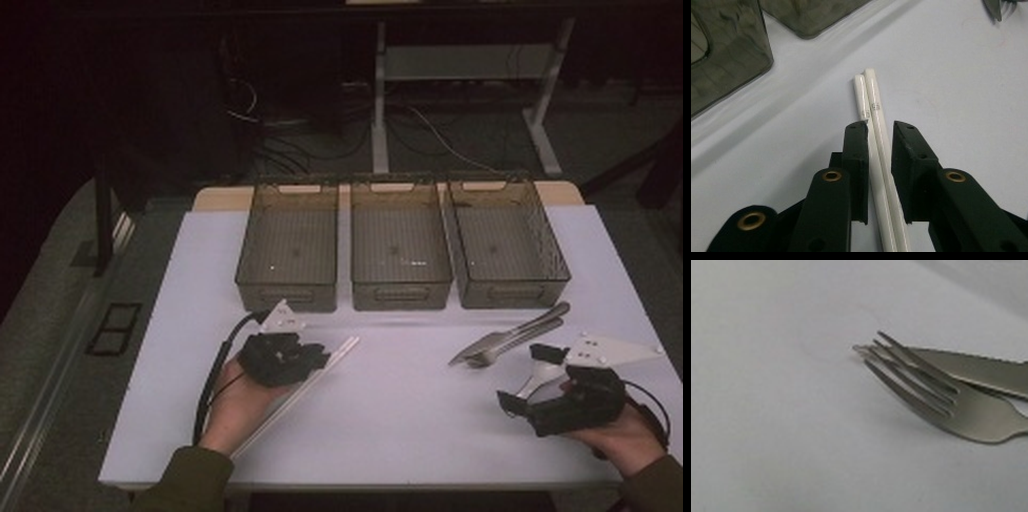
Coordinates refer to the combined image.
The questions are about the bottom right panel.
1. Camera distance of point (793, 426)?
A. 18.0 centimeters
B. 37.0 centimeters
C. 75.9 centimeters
A
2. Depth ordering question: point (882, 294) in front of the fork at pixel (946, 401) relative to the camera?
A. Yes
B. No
B
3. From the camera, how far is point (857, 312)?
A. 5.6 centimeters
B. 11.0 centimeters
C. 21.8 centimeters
C
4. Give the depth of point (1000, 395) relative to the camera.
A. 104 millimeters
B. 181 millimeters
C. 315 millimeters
B
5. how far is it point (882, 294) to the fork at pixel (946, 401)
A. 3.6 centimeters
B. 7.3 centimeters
B
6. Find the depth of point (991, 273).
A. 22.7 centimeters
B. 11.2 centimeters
A
